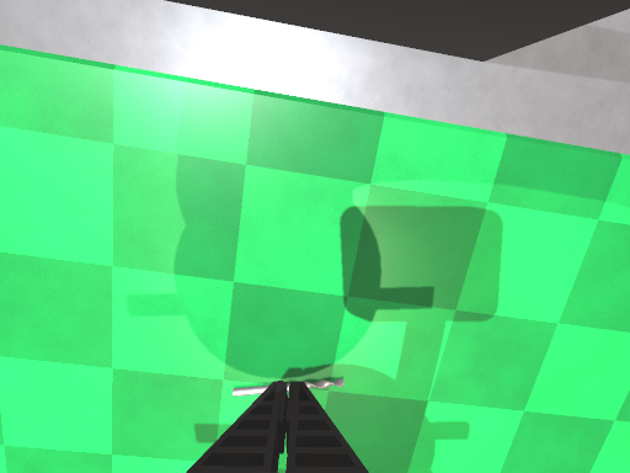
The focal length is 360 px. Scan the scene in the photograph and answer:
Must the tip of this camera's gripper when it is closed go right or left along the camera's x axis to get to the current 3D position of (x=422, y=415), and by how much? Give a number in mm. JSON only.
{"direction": "right", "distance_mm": 66}

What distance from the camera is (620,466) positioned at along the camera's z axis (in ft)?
0.66

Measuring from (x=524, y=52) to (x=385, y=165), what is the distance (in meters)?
1.02

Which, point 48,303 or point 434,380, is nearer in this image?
point 48,303

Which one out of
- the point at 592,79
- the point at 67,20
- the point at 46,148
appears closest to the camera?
the point at 46,148

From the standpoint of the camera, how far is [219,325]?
166 mm

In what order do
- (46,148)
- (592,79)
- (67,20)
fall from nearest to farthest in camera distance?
(46,148)
(67,20)
(592,79)

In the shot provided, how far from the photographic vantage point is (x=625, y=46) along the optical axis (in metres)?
0.93

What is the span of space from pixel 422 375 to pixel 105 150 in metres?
0.17

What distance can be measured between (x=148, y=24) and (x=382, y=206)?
0.97m

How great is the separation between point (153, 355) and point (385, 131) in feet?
0.47

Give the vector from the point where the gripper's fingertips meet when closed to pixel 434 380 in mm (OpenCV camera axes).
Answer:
(71, 4, 28)

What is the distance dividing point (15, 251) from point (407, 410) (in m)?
0.20

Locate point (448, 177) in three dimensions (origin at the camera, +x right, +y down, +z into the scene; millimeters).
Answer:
(56, -25, 151)

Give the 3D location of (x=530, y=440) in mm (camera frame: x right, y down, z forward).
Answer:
(116, 109, 194)

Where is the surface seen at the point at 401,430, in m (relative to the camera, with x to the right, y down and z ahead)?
(0.045, 0.101, 0.188)

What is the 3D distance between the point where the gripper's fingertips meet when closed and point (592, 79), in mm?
1186

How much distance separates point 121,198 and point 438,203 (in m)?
0.13

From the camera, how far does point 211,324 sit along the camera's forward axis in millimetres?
166

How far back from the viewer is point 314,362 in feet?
0.57

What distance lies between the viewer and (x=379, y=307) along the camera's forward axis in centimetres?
16.7

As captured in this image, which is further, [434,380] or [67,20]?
[67,20]

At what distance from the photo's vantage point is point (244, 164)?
14.6 centimetres

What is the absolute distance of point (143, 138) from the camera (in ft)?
0.46

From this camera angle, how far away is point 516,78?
3.077ft

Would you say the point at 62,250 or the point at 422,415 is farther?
the point at 422,415
